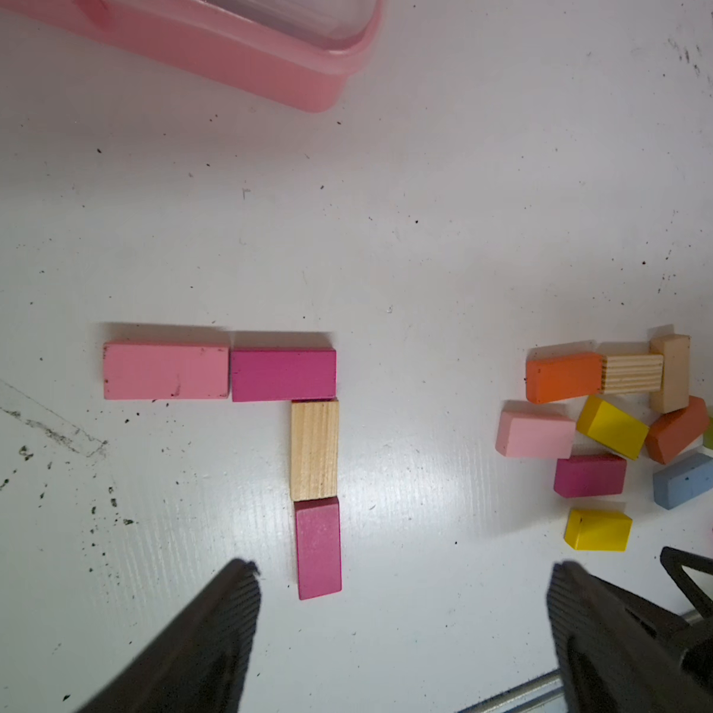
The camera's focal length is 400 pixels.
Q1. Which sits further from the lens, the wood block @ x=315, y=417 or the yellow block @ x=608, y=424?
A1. The yellow block is deeper.

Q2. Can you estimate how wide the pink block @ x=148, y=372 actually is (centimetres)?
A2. Roughly 2.8 cm.

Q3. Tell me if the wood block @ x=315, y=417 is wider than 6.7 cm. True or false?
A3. False

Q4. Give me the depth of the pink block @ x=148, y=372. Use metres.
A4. Its depth is about 0.213 m.

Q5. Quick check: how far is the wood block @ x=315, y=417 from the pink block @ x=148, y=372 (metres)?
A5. Around 0.092 m.

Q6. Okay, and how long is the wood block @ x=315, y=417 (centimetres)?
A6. I'd guess 5.9 cm.

